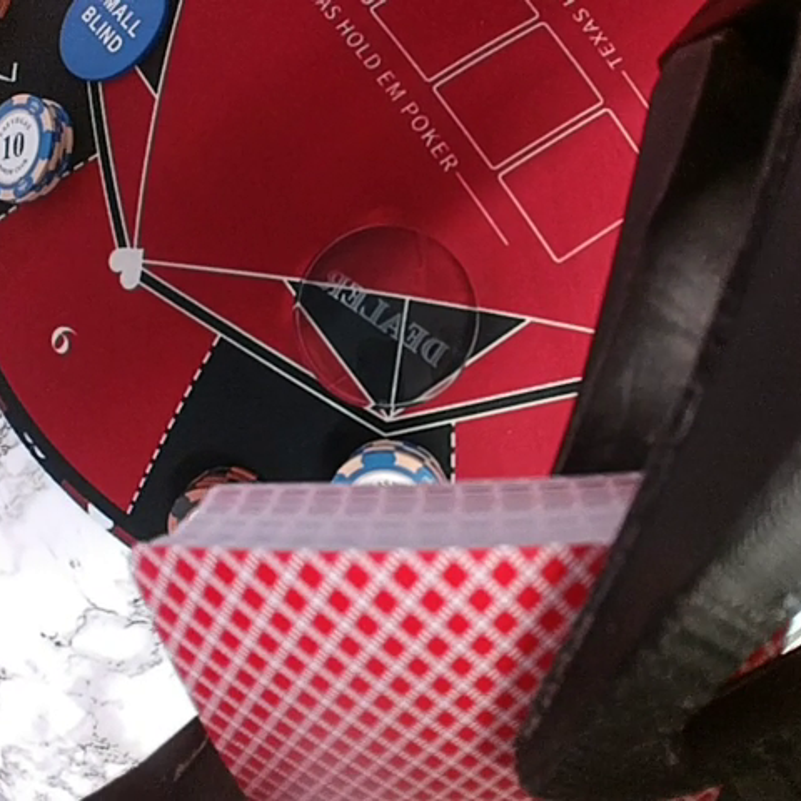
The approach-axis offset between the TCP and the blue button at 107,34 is 12.6 cm.
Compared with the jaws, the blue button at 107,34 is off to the left.
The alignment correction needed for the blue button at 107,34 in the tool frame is 13.7 cm to the left and 15.3 cm up.
